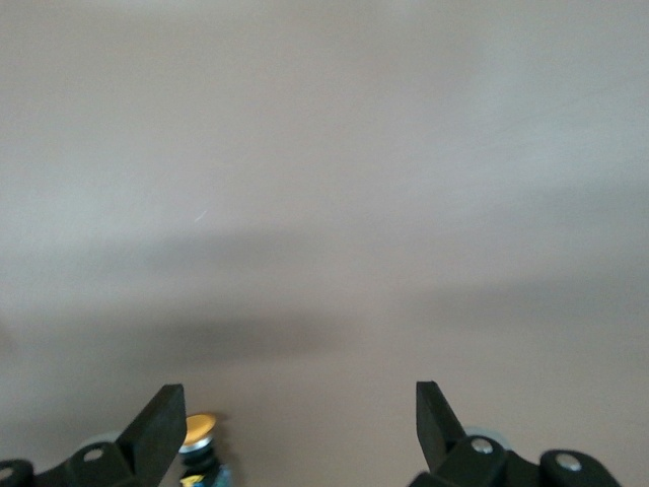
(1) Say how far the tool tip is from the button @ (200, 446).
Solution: 23.1cm
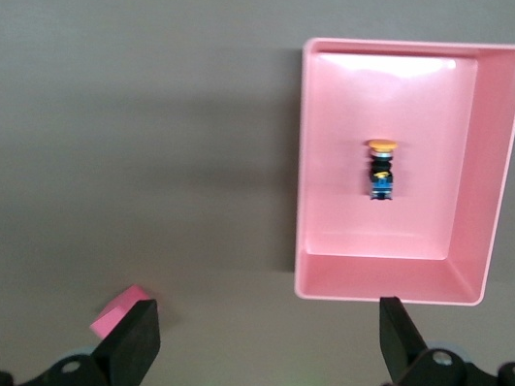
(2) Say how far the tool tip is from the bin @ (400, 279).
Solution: 40.8cm
